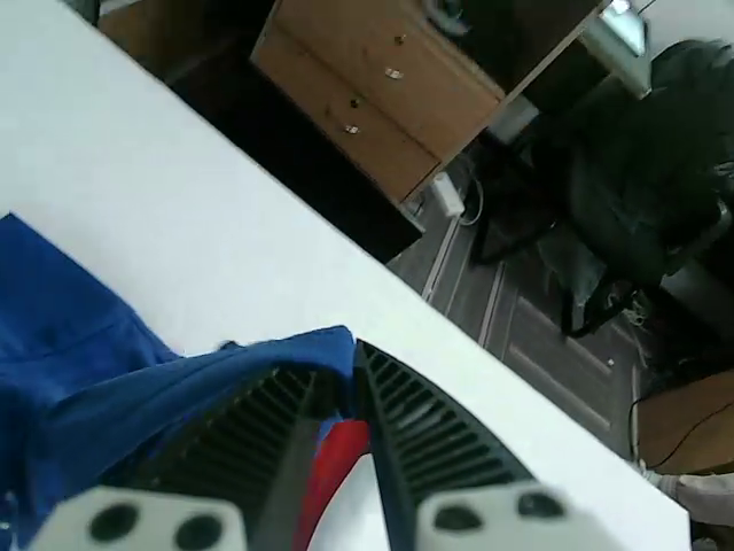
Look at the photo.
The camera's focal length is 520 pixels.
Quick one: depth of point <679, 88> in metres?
1.67 m
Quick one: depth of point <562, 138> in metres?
1.84 m
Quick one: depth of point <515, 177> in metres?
2.04 m
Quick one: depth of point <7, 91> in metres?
0.39 m
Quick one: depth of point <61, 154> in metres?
0.39 m
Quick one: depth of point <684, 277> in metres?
2.27 m
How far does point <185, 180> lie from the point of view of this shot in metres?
0.44 m
